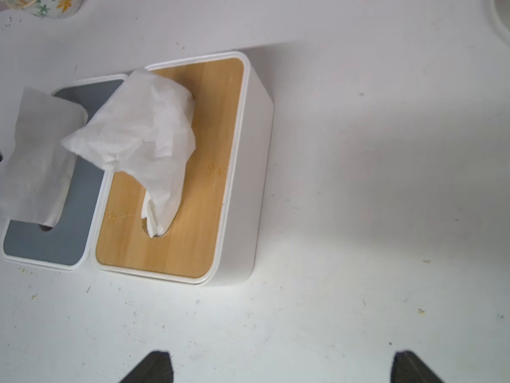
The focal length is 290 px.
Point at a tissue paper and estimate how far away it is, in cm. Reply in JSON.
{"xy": [39, 164], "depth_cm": 25.6}
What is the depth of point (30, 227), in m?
0.268
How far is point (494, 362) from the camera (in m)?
0.183
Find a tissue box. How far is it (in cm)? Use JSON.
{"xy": [204, 251], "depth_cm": 20.2}
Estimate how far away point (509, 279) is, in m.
0.192
